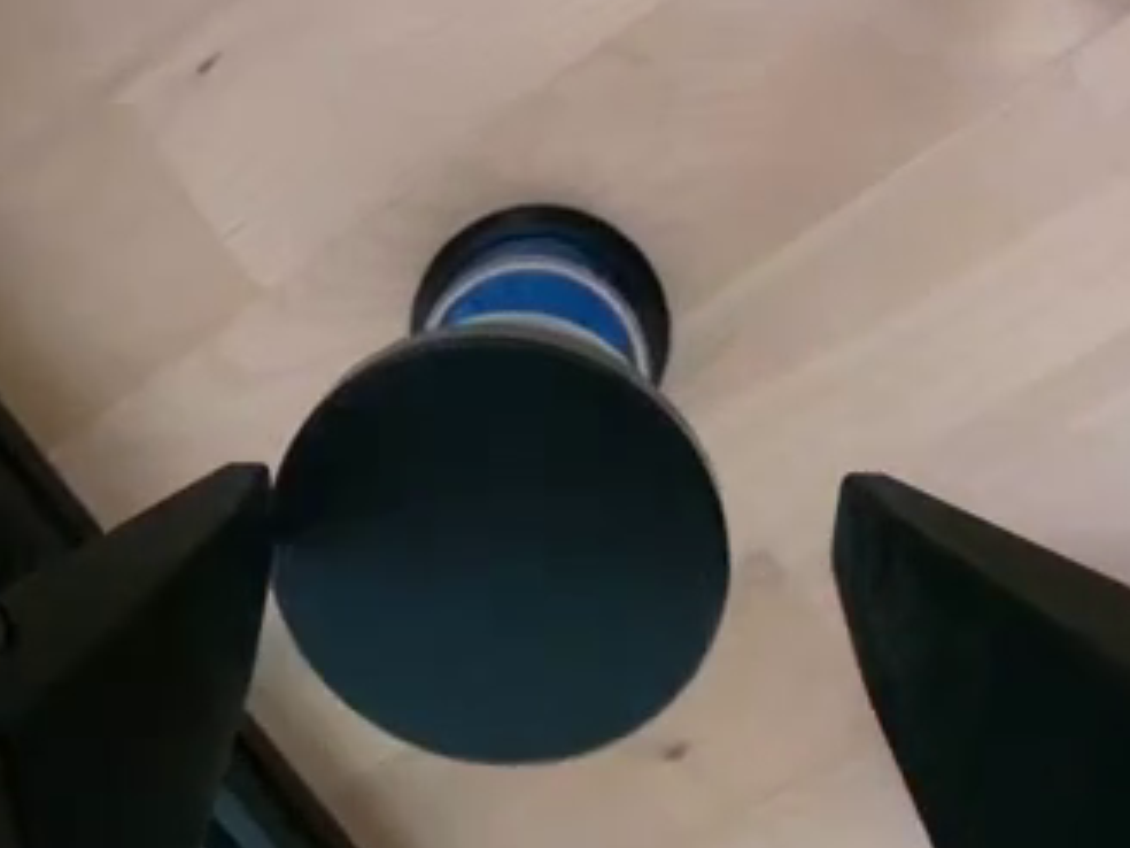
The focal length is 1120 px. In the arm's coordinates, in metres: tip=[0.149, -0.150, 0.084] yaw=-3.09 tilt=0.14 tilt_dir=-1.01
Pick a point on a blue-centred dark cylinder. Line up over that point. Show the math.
Blue-centred dark cylinder: at (497, 580)
Spot straight below the gripper: (547, 515)
Gap right in the picture ≈ -0.004 m
Gap up in the picture ≈ -0.004 m
Picture right, in the arm's axes = (cos(yaw), sin(yaw)) = (cos(-3.09), sin(-3.09)) = (-0.999, -0.052)
Picture up, in the arm's axes = (-sin(yaw), cos(yaw)) = (0.052, -0.999)
Move = gap right × picture right + gap up × picture up = -0.004 × (-0.999, -0.052) + (-0.004) × (0.052, -0.999) = (0.004, 0.004) m
Target = tip + move = (0.149, -0.150) + (0.004, 0.004) = (0.153, -0.146) m
Distance to move = √(0.004² + 0.004²) = 0.006 m
Already lined up (within 0.02 m)? 0.006 < 0.02, so yes
